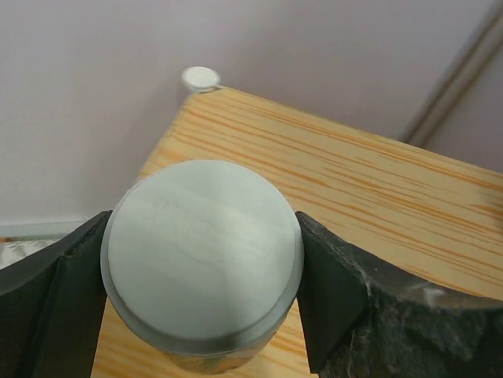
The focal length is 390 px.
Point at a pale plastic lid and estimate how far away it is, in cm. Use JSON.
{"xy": [202, 251], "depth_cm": 12.0}
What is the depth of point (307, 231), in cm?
11.9
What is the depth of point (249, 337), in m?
0.11
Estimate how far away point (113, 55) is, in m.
0.41
